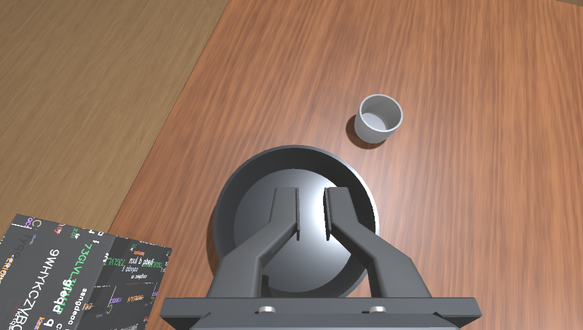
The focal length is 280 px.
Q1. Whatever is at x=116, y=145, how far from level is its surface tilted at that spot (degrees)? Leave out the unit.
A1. 0

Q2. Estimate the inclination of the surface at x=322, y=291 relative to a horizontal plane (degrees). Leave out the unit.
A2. 70

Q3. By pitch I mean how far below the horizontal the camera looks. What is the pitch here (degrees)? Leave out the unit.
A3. 69

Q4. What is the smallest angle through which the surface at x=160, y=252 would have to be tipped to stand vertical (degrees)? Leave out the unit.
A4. 0

